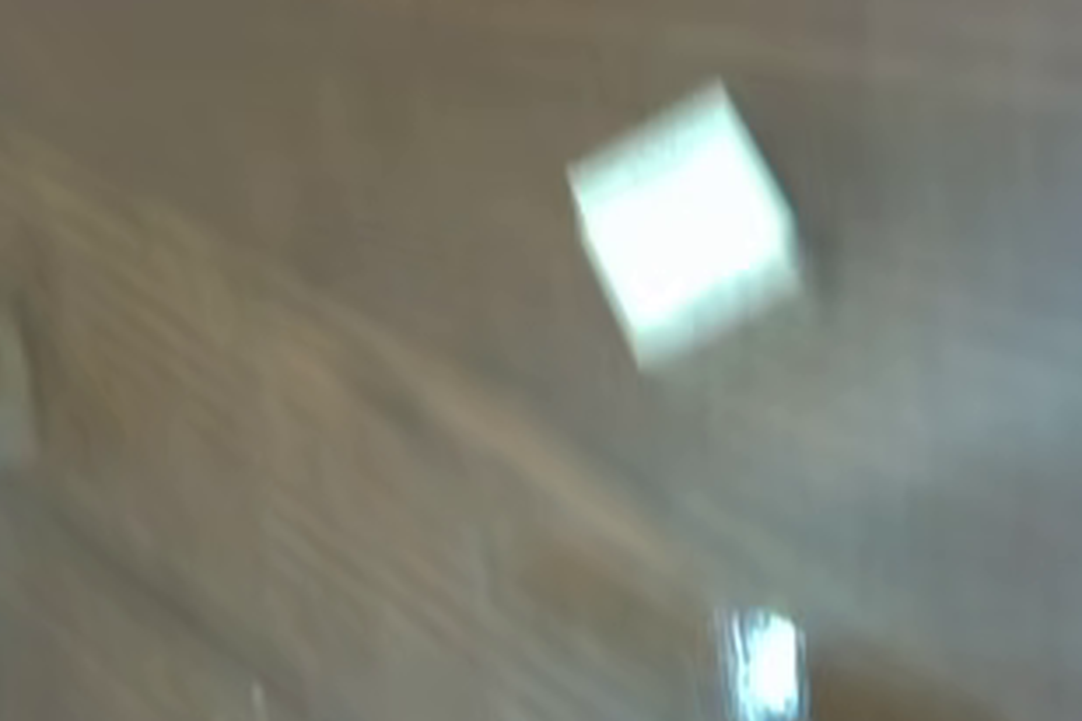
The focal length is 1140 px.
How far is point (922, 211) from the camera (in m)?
0.207
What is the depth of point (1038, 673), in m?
0.187
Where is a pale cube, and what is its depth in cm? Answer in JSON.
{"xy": [684, 222], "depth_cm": 19.4}
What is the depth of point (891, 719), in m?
0.195
